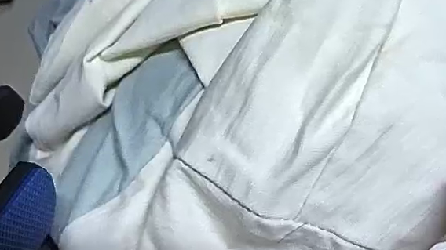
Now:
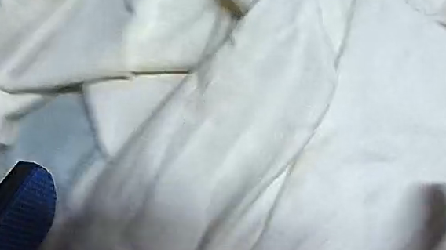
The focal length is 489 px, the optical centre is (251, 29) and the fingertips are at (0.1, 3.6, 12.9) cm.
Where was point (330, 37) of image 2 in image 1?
out of view
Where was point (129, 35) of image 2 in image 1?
out of view
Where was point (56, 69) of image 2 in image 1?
[155, 29]
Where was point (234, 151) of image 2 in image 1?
[321, 50]
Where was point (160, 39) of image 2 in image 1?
out of view
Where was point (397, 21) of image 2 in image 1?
out of view
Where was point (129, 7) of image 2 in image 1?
out of view
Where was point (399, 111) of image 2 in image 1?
out of view
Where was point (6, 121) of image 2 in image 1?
[106, 86]
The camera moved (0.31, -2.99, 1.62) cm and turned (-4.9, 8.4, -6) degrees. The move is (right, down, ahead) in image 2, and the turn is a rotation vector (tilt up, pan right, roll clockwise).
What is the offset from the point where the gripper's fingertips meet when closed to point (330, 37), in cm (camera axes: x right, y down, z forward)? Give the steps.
In image 1: out of view, so can't triangulate
Depth by eye ≈ 12.6 cm
Right of the camera = (x - centre x) * depth / focal length = (330 - 251) * 12.6 / 489 = 2.0 cm
Down from the camera = (y - centre y) * depth / focal length = (37 - 29) * 12.6 / 489 = 0.2 cm
Offset = (right, down, depth) - fingertips = (2.0, 0.2, 12.6) - (0.1, 3.6, 12.9) = (1.9, -3.4, -0.3) cm
Would the fingertips close on that exact spot? no
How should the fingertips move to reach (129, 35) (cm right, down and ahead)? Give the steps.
In image 1: out of view, so can't triangulate
Depth by eye ≈ 13.1 cm
Right of the camera = (x - centre x) * depth / focal length = (129 - 251) * 13.1 / 489 = -3.3 cm
Down from the camera = (y - centre y) * depth / focal length = (35 - 29) * 13.1 / 489 = 0.2 cm
Offset = (right, down, depth) - fingertips = (-3.3, 0.2, 13.1) - (0.1, 3.6, 12.9) = (-3.4, -3.4, 0.2) cm
Would the fingertips close on that exact spot? no
